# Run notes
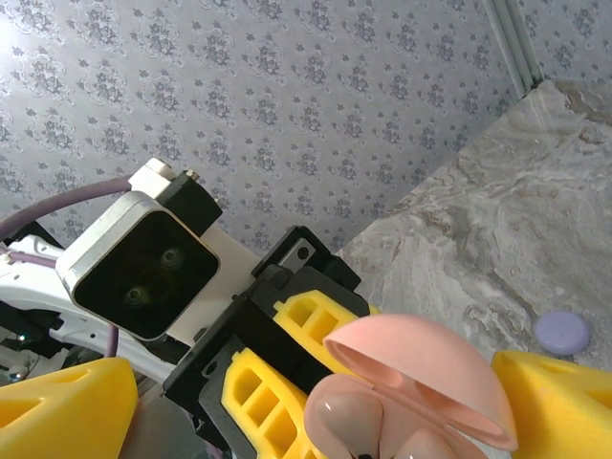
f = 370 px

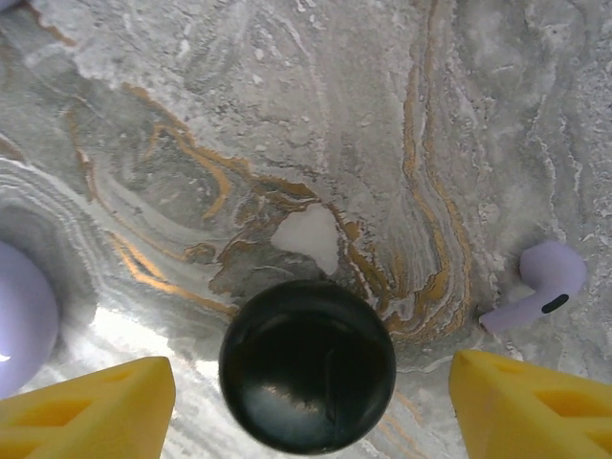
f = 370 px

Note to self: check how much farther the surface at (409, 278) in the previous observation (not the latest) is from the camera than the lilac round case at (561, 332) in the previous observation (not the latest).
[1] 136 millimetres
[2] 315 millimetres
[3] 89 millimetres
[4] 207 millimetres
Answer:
4
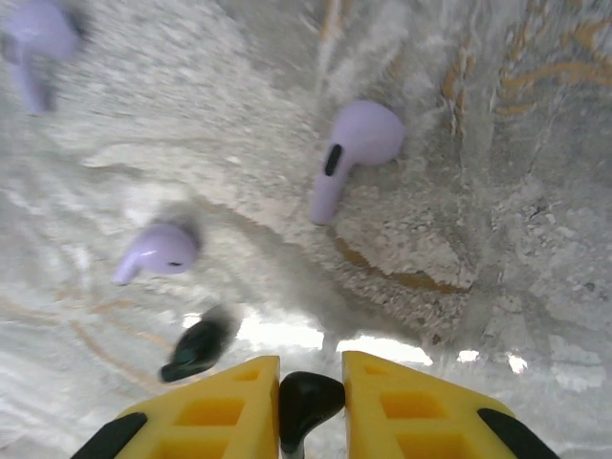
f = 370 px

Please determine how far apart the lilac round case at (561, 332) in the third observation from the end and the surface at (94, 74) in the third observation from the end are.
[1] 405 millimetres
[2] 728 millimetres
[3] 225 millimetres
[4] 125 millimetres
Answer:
2
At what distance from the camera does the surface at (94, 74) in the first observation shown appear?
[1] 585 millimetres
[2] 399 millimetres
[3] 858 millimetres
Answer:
1
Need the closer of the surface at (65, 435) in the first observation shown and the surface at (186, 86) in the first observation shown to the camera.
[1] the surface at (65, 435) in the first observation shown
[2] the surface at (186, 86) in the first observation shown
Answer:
1
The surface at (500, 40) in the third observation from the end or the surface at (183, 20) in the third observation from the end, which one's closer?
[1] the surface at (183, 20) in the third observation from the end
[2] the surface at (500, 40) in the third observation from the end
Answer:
1
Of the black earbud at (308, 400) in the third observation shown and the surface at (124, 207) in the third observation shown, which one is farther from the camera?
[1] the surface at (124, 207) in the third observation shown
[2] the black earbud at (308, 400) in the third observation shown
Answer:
1
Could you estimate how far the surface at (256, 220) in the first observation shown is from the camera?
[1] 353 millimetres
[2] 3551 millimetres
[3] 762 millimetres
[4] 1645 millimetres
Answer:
3
